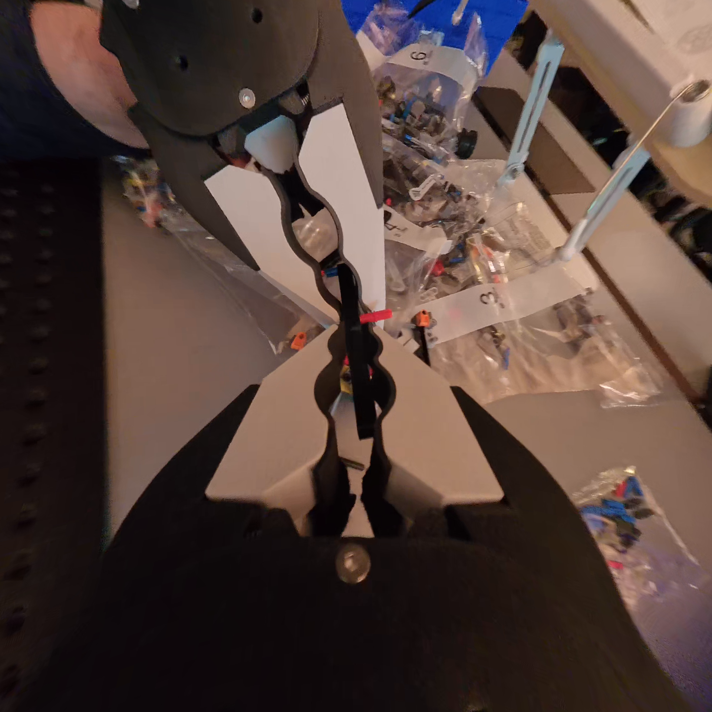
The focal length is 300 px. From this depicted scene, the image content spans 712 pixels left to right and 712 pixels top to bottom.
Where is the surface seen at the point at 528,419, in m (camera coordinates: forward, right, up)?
(0.261, 0.151, -0.056)

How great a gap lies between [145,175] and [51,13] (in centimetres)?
11.5

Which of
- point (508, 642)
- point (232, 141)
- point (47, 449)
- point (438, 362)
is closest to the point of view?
point (508, 642)

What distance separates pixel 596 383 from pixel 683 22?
0.243 metres

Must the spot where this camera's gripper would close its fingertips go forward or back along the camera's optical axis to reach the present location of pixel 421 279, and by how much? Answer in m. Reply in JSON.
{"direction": "forward", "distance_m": 0.090}

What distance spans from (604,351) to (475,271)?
143mm

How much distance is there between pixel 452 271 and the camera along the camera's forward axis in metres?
0.306

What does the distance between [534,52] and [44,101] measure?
2.571 meters

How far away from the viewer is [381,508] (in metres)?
0.208

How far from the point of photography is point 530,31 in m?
1.797

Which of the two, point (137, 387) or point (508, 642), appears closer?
point (508, 642)

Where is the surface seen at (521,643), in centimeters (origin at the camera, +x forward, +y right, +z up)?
(4.1, 2.3, -4.0)

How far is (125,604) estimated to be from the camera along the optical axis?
0.156 feet

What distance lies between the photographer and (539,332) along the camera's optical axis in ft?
0.971

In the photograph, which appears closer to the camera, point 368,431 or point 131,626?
point 131,626

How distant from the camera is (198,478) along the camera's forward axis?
0.066 metres

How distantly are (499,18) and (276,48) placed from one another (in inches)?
22.08

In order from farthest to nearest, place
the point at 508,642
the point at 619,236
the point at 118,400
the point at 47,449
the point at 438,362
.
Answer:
1. the point at 619,236
2. the point at 438,362
3. the point at 118,400
4. the point at 47,449
5. the point at 508,642

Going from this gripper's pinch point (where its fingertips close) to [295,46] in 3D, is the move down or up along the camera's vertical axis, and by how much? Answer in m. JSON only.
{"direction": "up", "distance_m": 0.096}

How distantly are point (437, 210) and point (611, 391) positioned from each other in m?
0.232

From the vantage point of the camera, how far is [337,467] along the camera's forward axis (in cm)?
21.3

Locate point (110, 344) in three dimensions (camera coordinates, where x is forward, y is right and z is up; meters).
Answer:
(0.219, -0.180, 0.009)

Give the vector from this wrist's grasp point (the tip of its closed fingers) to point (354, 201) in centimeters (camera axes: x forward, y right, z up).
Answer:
(-2.1, -0.1, 5.3)

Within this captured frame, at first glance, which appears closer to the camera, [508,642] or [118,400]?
[508,642]

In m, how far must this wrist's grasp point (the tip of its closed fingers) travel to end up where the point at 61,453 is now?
0.184

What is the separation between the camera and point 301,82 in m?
0.112

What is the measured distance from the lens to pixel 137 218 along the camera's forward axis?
266 mm
